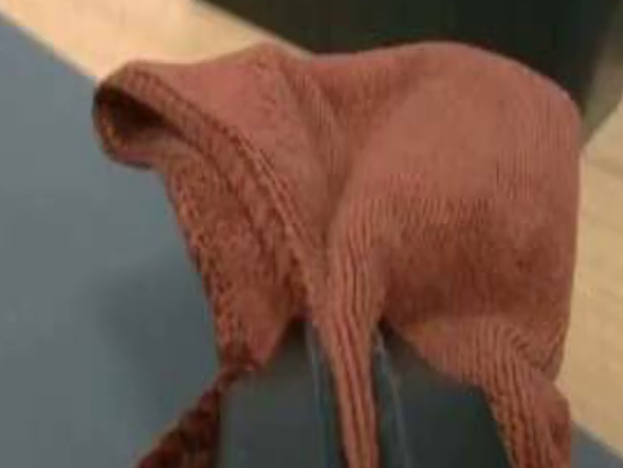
Query: Taking depth into account, what's the distance between the towel located at (x=366, y=180) and the spot at pixel (x=553, y=456), in cm?
Result: 6 cm
Query: Taking depth into account, what's the distance between the spot at pixel (x=459, y=174) and the spot at pixel (x=429, y=191), in cm?
Result: 1 cm
Query: Taking depth into account, what's the distance between the spot at pixel (x=162, y=111) and the spot at pixel (x=554, y=8), in cm?
Result: 25 cm
Query: Taking depth into account, what's the distance between the spot at pixel (x=266, y=348) and the spot at pixel (x=213, y=102), in cm?
Result: 5 cm
Query: Does the spot at pixel (x=162, y=111) fall at a range of less than 28 cm from the camera? (yes/no)
Result: Yes
Query: how about the spot at pixel (x=429, y=191), is it farther than 9 cm from the camera
(yes/no)
Result: Yes
